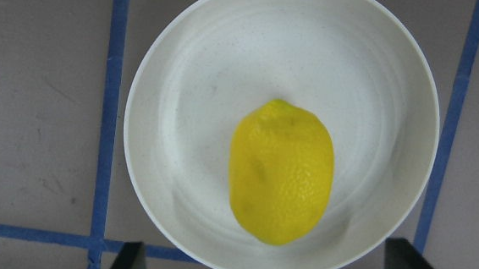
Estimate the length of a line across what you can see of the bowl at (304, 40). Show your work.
Actual span: about 19.5 cm
Edges: (124, 127), (438, 127)
Span in the image = 438 - 124 = 314 px
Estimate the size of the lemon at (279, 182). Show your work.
Actual span: about 8.3 cm
Edges: (275, 244), (285, 101)
Span in the image = sqrt((285 - 275)^2 + (244 - 101)^2) = 143 px
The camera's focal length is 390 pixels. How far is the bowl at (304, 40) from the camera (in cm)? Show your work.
Depth = focal length * actual span / span in the image = 390 * 19.5 / 314 = 24.2 cm
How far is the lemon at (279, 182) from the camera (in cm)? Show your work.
Depth = focal length * actual span / span in the image = 390 * 8.3 / 143 = 22.6 cm
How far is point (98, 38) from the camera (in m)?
0.254
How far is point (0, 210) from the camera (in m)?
0.277
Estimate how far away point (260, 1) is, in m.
0.242
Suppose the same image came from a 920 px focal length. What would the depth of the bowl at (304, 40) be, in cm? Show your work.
Depth = focal length * actual span / span in the image = 920 * 19.5 / 314 = 57.1 cm
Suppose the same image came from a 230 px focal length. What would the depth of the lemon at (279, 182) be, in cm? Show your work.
Depth = focal length * actual span / span in the image = 230 * 8.3 / 143 = 13.3 cm
